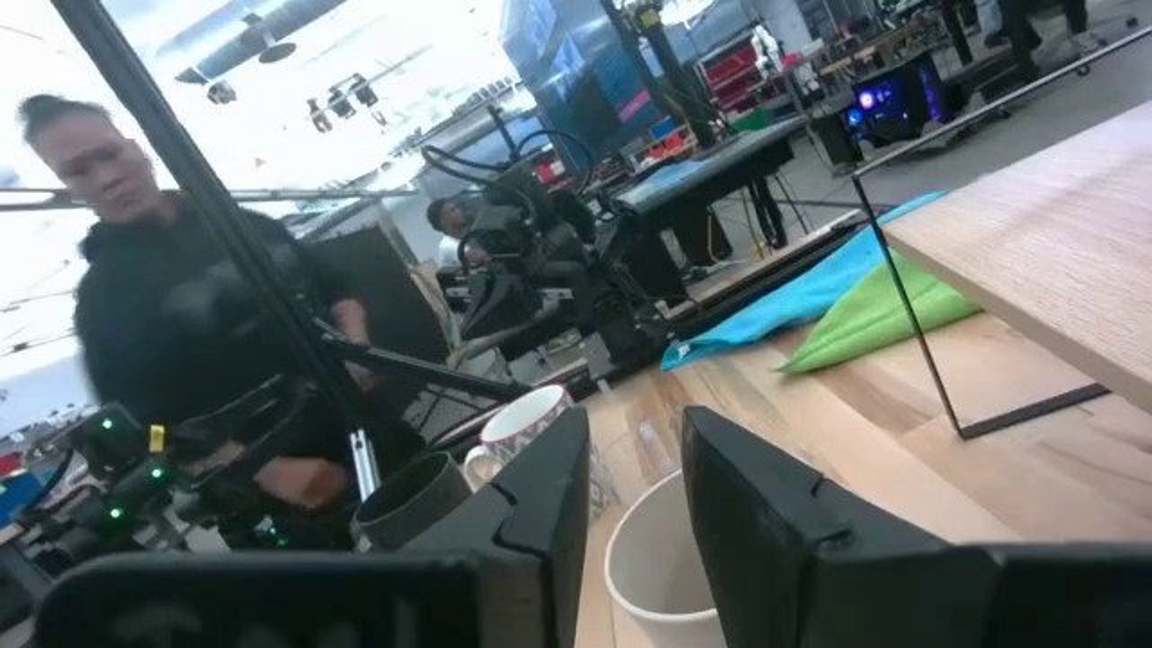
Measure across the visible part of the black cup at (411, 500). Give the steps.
Actual size ≈ 7.2 cm
Edges: (364, 534), (455, 470)
Apparent size = √((455 − 364)² + (534 − 470)²) = 111 px
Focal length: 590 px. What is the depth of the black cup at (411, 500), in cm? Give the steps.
Depth = focal length × actual size / apparent size = 590 × 7.2 / 111 = 38.3 cm
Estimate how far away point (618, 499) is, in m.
0.51
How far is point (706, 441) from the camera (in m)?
0.09
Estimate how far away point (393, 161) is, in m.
4.59
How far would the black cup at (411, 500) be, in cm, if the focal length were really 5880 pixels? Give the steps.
Depth = focal length × actual size / apparent size = 5880 × 7.2 / 111 = 381.4 cm
